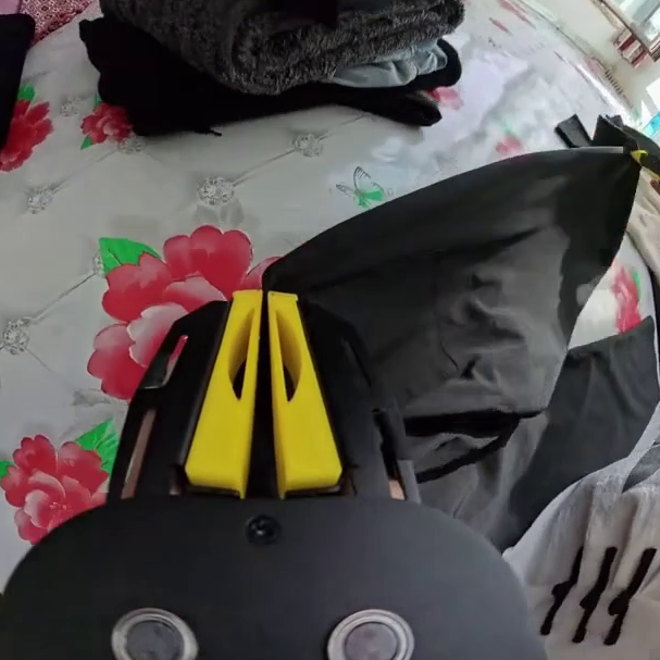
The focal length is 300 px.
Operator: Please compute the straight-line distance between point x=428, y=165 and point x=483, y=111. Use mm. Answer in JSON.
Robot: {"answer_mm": 266}
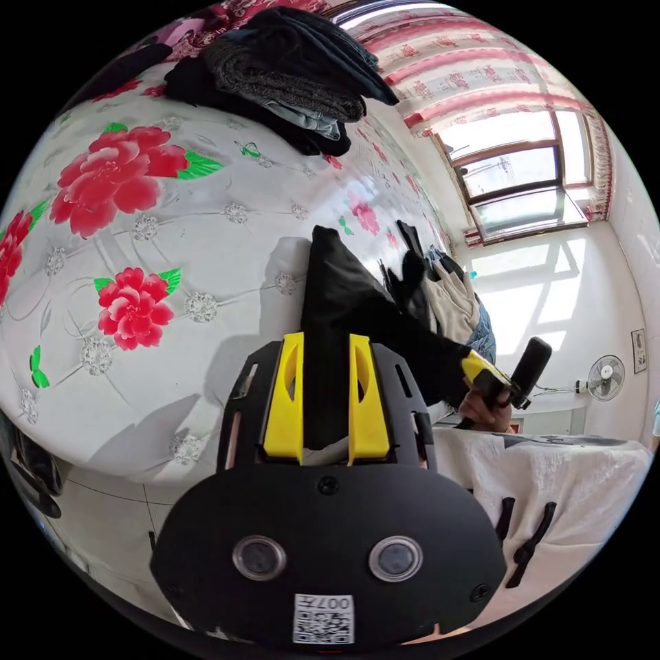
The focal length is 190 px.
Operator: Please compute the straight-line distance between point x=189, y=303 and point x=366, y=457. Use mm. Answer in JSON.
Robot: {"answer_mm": 225}
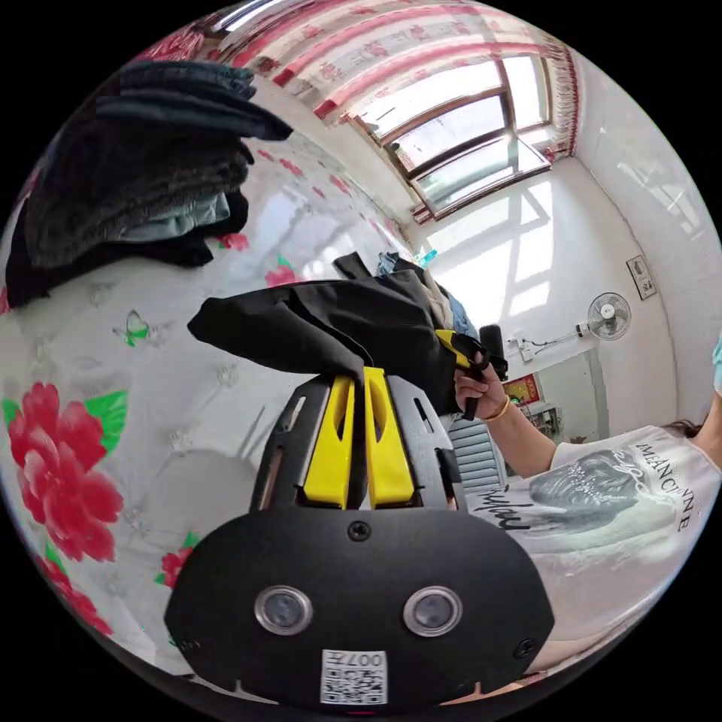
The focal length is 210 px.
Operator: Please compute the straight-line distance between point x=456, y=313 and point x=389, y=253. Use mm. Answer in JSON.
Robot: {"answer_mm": 700}
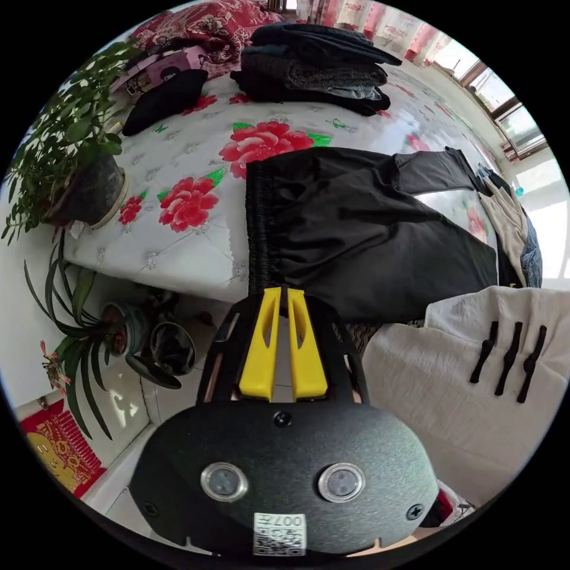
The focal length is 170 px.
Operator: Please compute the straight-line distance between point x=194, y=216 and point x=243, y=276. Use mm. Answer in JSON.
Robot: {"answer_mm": 169}
